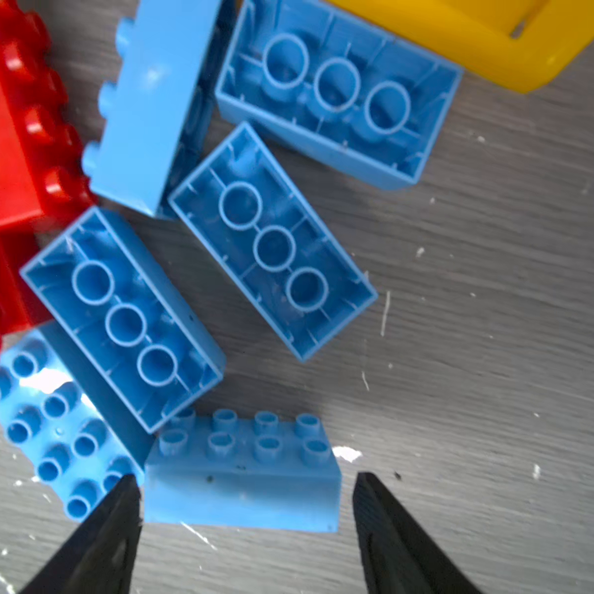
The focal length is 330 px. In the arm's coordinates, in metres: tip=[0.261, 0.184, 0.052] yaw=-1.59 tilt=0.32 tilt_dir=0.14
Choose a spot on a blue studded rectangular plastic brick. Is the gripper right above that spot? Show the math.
Blue studded rectangular plastic brick: pixel (338, 89)
Going straight down, the gripper lands at: (250, 456)
Error right in the image ≈ 0.027 m
Error up in the image ≈ 0.109 m
Image right, in the arm's axes = (cos(yaw), sin(yaw)) = (cos(-1.59), sin(-1.59)) = (-0.019, -1.000)
Image up, in the arm's axes = (-sin(yaw), cos(yaw)) = (1.000, -0.019)
Move = error right × image right + error up × image up = 0.027 × (-0.019, -1.000) + 0.109 × (1.000, -0.019) = (0.108, -0.029) m
Target = tip + move = (0.261, 0.184) + (0.108, -0.029) = (0.369, 0.155) m
Distance to move = √(0.108² + (-0.029)²) = 0.112 m
Lined up (within 0.02 m)? 0.112 ≥ 0.02, so no
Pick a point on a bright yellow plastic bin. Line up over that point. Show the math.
Bright yellow plastic bin: pixel (516, 42)
Going straight down, the gripper lands at: (250, 456)
Error right in the image ≈ 0.067 m
Error up in the image ≈ 0.111 m
Image right, in the arm's axes = (cos(yaw), sin(yaw)) = (cos(-1.59), sin(-1.59)) = (-0.019, -1.000)
Image up, in the arm's axes = (-sin(yaw), cos(yaw)) = (1.000, -0.019)
Move = error right × image right + error up × image up = 0.067 × (-0.019, -1.000) + 0.111 × (1.000, -0.019) = (0.110, -0.069) m
Target = tip + move = (0.261, 0.184) + (0.110, -0.069) = (0.371, 0.115) m
Distance to move = √(0.110² + (-0.069)²) = 0.130 m
Lined up before moving (within 0.02 m)? 0.130 ≥ 0.02, so no
